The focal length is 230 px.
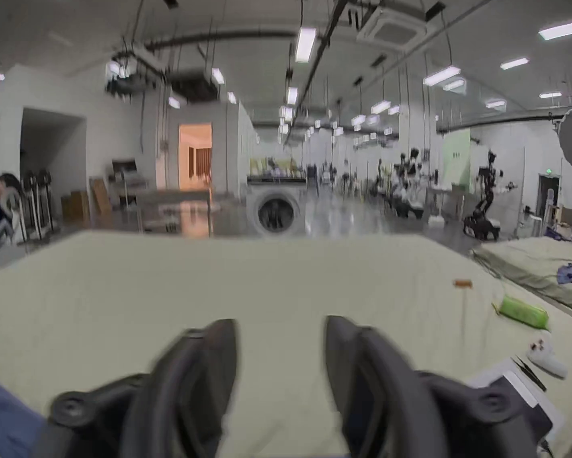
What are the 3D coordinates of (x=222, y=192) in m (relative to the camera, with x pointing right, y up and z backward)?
(-1.962, 1.143, -6.862)

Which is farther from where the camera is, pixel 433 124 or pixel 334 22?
pixel 433 124

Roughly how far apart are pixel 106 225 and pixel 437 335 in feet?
15.504

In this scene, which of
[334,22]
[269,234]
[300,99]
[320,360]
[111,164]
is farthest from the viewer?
[300,99]

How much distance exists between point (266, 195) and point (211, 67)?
804.4 centimetres

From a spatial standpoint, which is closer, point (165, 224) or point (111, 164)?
point (165, 224)

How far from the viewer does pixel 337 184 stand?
8182 mm

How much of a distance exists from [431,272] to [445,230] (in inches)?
152.27

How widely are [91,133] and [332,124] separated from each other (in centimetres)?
775.4

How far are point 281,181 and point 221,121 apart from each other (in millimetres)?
5430

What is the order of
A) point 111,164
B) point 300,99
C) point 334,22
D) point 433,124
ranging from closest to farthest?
point 334,22
point 111,164
point 433,124
point 300,99

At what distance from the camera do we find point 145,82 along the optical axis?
4.526m

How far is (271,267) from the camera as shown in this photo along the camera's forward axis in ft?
2.465

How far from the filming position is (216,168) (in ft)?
21.964

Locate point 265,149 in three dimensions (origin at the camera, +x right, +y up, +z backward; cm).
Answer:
(-76.4, 300.3, -831.2)

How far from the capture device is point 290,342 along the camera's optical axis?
1.354 feet

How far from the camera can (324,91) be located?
811.0cm

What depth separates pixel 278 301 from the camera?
55.3cm

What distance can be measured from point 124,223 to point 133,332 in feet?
13.868

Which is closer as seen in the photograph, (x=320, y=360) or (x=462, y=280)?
(x=320, y=360)

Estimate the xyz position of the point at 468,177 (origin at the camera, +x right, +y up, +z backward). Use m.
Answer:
(3.963, 1.087, -3.829)

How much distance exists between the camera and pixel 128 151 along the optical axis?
533.7cm

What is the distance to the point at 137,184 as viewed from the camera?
557.0cm
